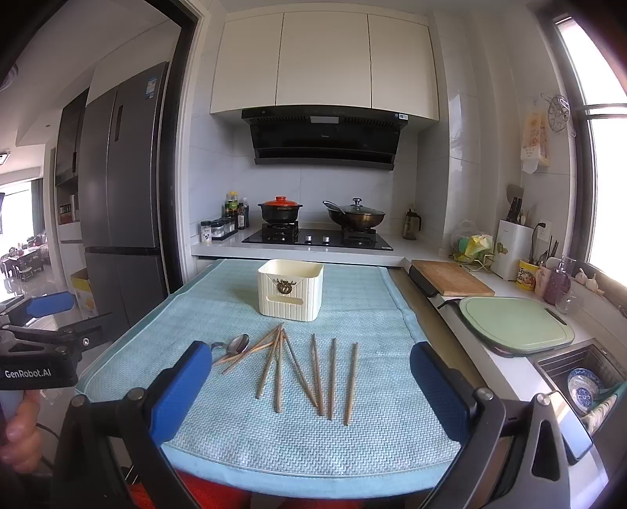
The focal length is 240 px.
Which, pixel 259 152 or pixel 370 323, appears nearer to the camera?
pixel 370 323

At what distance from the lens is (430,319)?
0.64 meters

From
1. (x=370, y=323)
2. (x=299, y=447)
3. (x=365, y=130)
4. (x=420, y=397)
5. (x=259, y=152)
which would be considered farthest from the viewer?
(x=259, y=152)

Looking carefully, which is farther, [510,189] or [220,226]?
[220,226]

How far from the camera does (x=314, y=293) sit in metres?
0.61

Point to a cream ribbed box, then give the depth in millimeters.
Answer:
(291, 289), 602 millimeters

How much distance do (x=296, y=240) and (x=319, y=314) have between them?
0.67m

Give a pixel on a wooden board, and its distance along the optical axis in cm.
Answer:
(451, 278), 72.9 cm

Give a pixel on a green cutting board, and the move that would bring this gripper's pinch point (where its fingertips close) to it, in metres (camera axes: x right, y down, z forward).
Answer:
(513, 321), offset (0.537, 0.097, 0.325)

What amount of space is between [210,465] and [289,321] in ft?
1.39

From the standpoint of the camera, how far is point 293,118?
1.13m

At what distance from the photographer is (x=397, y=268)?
1057mm

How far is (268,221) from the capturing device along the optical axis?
1.31m

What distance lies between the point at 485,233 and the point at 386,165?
0.73 metres

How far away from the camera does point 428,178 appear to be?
48.25 inches

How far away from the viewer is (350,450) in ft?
0.91

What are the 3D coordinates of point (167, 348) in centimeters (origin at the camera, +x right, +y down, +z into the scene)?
(-33.0, 18.0, 46.9)

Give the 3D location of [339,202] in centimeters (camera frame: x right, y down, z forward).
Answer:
(19.9, -45.2, 154.5)

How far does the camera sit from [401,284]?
2.932 ft

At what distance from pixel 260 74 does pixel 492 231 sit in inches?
56.09

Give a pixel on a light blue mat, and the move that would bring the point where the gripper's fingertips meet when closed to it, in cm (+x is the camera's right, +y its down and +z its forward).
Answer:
(372, 305), offset (19.3, 7.1, 59.0)
